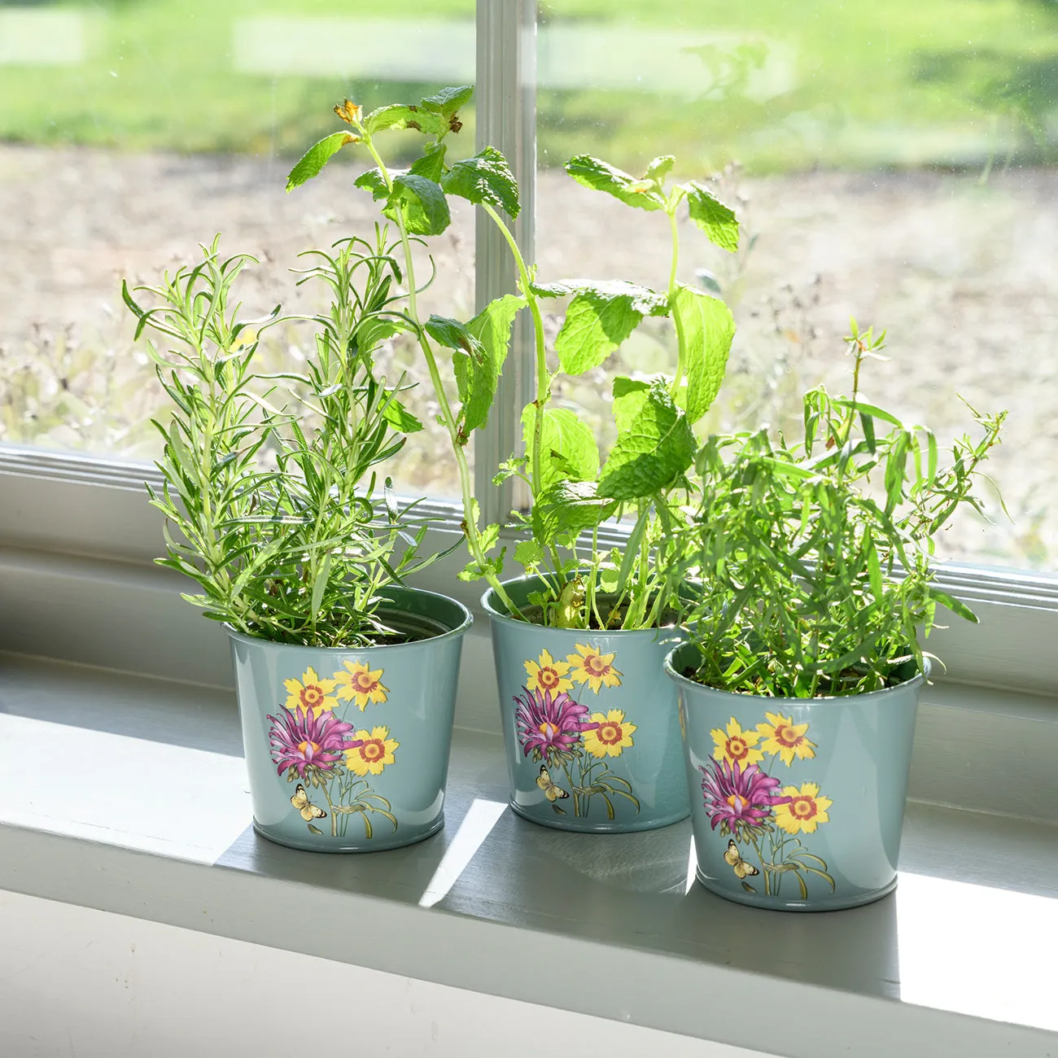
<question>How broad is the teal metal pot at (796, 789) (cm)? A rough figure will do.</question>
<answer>About 15 cm across.</answer>
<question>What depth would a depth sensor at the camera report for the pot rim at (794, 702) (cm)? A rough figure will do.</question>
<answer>Estimated at 98 cm.</answer>
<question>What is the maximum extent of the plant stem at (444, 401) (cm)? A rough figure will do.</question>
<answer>My estimate is 28 cm.</answer>
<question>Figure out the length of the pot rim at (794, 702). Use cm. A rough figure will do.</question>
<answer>Somewhere around 12 cm.</answer>
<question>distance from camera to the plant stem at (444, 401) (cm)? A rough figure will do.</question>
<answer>It's about 108 cm away.</answer>
